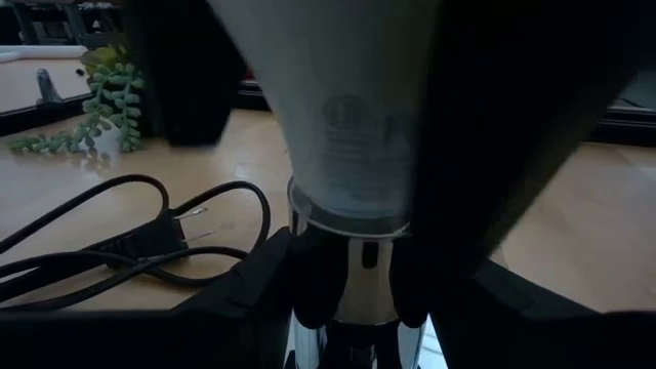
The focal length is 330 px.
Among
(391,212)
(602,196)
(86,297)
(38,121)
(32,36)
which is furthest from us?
(32,36)

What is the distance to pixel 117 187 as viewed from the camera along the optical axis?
0.255 m

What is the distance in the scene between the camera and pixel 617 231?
0.672 feet

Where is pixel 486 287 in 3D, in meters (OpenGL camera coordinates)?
(0.030, -0.019, -0.063)

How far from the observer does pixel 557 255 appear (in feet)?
0.602

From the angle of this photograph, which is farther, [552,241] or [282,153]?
[282,153]

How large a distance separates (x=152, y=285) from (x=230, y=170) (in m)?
0.132

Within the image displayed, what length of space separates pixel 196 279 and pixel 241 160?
5.99 inches

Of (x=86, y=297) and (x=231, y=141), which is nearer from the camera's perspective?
(x=86, y=297)

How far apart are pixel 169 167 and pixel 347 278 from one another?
25.6 cm

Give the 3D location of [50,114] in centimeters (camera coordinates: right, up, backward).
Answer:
(-32.9, 8.6, -38.6)

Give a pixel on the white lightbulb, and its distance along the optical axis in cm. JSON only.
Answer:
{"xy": [343, 113], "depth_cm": 5.4}

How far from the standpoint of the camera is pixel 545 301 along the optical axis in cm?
5.9

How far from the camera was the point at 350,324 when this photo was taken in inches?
3.32

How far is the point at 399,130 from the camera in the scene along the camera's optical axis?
2.16 inches

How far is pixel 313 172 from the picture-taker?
0.067m

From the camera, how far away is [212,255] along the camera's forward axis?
0.184 meters

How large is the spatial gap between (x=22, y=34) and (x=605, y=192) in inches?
156.53
